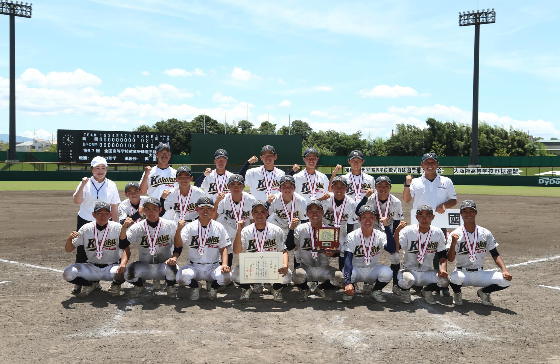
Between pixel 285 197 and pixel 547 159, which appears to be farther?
pixel 547 159

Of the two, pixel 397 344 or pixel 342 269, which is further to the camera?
pixel 342 269

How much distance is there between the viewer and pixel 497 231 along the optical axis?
1296cm

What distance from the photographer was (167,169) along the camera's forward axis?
8125mm

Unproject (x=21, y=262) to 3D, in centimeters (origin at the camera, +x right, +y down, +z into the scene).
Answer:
(-501, 155, 855)

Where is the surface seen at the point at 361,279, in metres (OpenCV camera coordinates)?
(1.18, 1.41, 6.43)

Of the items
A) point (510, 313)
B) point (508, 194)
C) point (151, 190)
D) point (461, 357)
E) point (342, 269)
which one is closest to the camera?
point (461, 357)

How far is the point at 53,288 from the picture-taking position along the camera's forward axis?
6820 mm

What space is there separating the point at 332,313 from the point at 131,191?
391cm

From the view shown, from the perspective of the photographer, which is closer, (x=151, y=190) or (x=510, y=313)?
(x=510, y=313)

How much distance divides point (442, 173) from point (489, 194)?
43.1 ft

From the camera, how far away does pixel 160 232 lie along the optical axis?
262 inches

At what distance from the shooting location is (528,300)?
629 centimetres

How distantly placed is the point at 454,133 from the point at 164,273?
238ft

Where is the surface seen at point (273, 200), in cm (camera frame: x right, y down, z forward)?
(-10, 30, 710)

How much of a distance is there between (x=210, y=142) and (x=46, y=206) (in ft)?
77.9

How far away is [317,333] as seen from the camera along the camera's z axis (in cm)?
496

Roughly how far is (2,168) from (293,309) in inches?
1497

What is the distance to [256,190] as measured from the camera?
25.7ft

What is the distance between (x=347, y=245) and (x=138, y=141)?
32.8 meters

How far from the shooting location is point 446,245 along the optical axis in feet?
21.7

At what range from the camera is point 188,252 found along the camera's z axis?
6617 mm

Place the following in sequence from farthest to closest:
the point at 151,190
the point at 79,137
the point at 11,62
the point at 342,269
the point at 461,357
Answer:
1. the point at 11,62
2. the point at 79,137
3. the point at 151,190
4. the point at 342,269
5. the point at 461,357
